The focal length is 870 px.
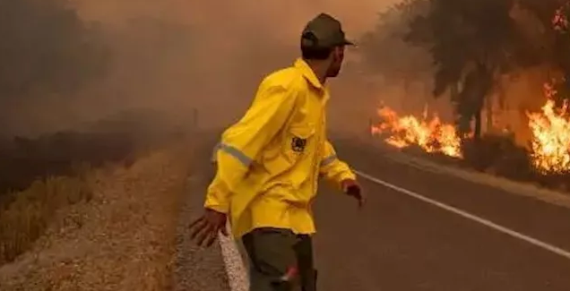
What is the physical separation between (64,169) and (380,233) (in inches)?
813

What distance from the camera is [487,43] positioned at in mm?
37635

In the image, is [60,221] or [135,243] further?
[60,221]

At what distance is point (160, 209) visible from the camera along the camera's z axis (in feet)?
49.5

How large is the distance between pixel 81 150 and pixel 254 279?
125 feet

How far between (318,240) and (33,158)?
26408 mm

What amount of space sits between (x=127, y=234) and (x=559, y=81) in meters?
22.2

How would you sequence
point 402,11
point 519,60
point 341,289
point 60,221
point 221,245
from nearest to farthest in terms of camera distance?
point 341,289, point 221,245, point 60,221, point 519,60, point 402,11

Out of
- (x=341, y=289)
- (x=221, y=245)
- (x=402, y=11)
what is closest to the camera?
(x=341, y=289)

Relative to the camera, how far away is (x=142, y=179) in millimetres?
21747

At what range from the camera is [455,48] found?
39.1m

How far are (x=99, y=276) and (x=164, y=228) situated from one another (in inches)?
136

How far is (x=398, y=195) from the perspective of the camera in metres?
16.8

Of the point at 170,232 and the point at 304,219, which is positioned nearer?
the point at 304,219

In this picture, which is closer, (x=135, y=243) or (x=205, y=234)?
(x=205, y=234)

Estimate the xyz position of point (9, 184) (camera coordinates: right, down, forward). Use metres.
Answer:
(-7.49, 1.08, 24.86)

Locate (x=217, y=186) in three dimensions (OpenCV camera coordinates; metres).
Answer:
(-0.31, 0.19, 4.06)

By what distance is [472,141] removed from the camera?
118 feet

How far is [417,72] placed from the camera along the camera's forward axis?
219 feet

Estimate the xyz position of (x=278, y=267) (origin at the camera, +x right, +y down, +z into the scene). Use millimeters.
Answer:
(-29, 583, 4200)

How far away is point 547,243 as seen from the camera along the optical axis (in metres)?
10.4

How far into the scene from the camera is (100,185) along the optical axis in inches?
843

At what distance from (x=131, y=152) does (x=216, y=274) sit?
104 feet
